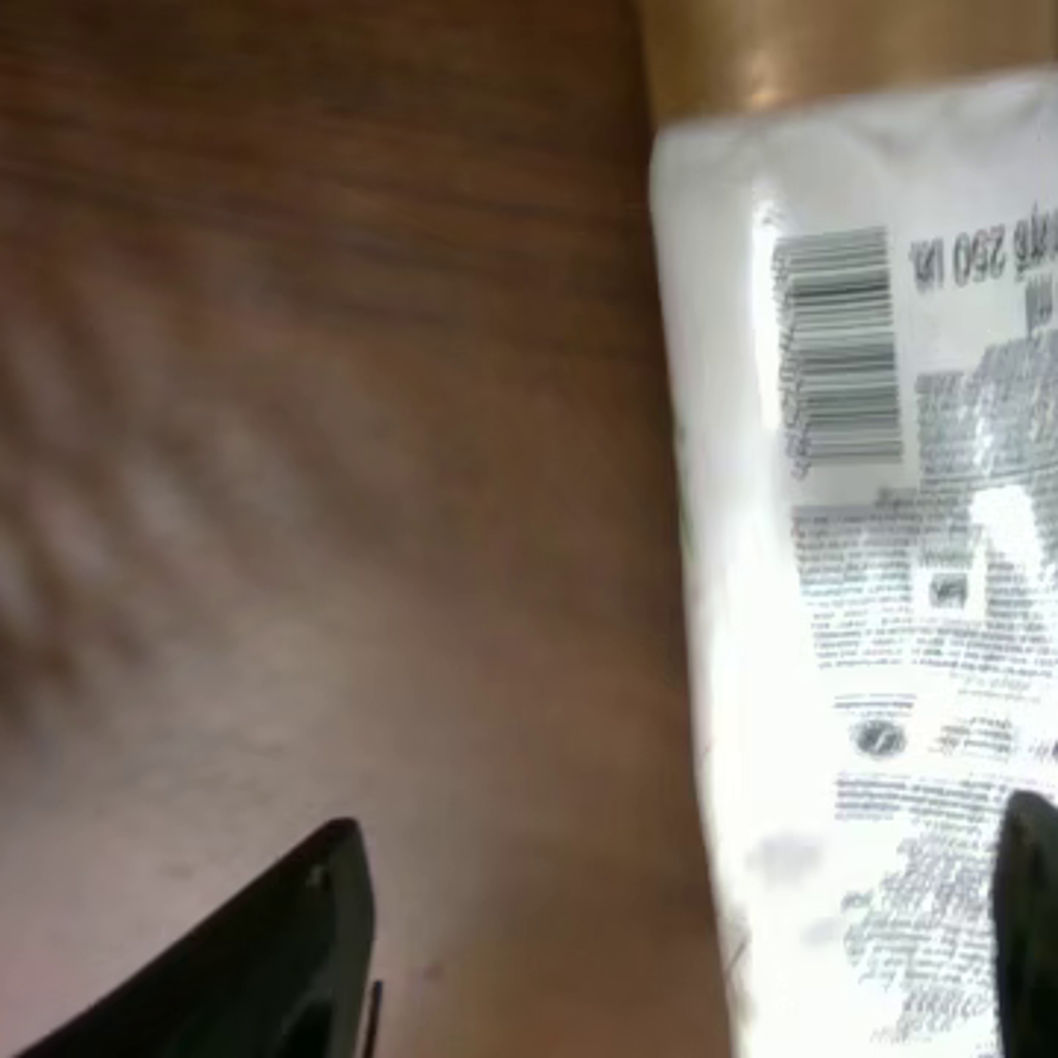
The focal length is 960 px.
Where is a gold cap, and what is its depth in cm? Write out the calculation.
Location: (739, 54)
Opposite edges: (648, 63), (1041, 63)
Size in pixels = 1041 - 648 = 393 px
Real size ≈ 4.4 cm
Depth = focal length × real size / size in pixels = 960 × 4.4 / 393 = 10.7 cm
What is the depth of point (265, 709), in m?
0.217
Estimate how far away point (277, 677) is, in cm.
21.2
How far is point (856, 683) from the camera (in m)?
0.124
